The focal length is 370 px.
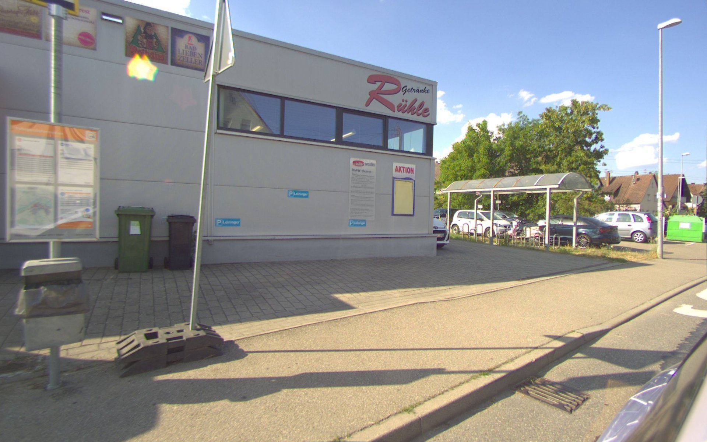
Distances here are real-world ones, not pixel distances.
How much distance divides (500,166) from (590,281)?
31547mm

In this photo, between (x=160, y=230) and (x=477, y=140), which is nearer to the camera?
(x=160, y=230)

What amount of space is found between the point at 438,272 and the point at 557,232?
1156cm

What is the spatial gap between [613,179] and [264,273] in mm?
86956

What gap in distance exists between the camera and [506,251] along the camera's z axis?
40.6 ft

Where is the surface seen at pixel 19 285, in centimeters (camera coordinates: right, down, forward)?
(-429, 86, 477)

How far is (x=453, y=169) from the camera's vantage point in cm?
3796

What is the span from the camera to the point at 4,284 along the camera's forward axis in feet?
15.6

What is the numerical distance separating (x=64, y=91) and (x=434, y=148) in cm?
880

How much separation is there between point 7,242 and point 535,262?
11.6 meters

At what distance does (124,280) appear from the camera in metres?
5.41

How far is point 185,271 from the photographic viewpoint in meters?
6.25

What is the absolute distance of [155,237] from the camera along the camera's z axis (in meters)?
6.80

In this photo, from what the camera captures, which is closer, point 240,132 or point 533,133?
point 240,132

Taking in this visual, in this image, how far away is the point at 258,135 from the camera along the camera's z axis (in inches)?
307

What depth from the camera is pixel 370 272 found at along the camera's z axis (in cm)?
740

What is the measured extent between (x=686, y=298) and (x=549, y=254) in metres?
5.26

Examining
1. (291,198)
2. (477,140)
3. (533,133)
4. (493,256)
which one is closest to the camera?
(291,198)

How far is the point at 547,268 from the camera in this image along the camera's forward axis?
961 cm

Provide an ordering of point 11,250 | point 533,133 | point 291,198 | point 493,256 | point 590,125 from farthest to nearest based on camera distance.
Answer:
1. point 533,133
2. point 590,125
3. point 493,256
4. point 291,198
5. point 11,250

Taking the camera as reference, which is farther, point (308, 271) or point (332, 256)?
point (332, 256)

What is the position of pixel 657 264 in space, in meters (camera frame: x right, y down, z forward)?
(9.27, 1.38, 11.00)

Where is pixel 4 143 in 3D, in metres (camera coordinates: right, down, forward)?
(-5.38, -1.10, 5.71)
